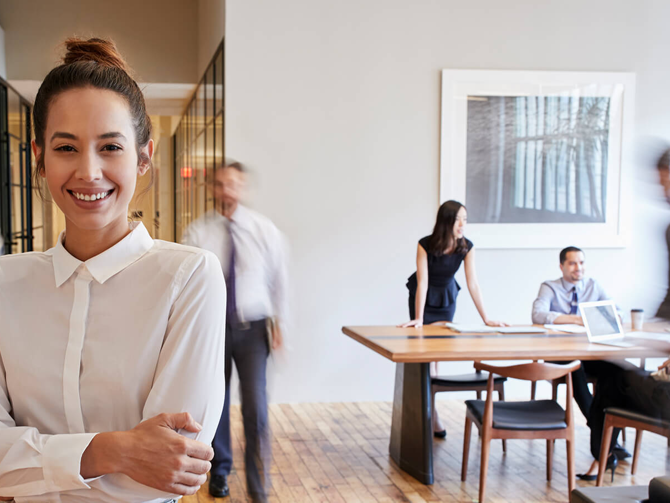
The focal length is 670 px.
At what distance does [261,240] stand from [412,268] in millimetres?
2305

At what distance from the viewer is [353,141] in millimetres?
5362

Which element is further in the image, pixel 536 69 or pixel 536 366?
pixel 536 69

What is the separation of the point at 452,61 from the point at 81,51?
476cm

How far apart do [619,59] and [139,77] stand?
5.50 metres

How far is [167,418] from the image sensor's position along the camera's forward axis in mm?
926

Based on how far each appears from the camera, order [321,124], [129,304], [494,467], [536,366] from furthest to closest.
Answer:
[321,124] → [494,467] → [536,366] → [129,304]

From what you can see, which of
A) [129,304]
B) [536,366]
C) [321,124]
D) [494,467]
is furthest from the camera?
[321,124]

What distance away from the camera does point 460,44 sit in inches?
217

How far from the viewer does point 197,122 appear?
23.5ft

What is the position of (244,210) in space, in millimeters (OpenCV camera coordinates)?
(-472, -212, 3417)

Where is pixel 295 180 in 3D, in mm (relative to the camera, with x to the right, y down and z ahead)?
(-321, -563, 5274)

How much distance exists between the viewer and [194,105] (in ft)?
24.3

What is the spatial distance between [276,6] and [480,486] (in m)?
3.74

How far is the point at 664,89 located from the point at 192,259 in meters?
5.83

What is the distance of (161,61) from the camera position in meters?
7.07

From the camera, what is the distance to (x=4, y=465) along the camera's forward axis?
0.91m

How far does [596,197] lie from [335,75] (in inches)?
94.6

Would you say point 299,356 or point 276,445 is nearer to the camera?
point 276,445

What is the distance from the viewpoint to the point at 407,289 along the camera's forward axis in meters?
5.42

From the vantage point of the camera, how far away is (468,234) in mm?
5544

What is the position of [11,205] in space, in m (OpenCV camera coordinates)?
(-3.69, -0.53, 7.33)
